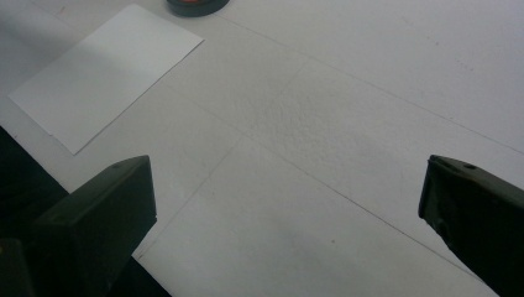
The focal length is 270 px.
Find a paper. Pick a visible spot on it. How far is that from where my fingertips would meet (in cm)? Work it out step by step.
Where the fingertips would meet: pixel (282, 163), depth ≈ 11.2 cm
Paper: pixel (84, 89), depth ≈ 23.3 cm
Ahead = object depth − fingertip depth = 23.3 − 11.2 = 12.1 cm
Right of the fingertips ≈ -16.3 cm
Down from the fingertips ≈ -5.7 cm
Total distance = √(ahead² + right² + down²) = √(12.1² + (-16.3)² + (-5.7)²) = 21.1 cm
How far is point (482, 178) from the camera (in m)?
0.072
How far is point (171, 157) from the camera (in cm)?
19.6
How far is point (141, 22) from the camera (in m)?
0.268
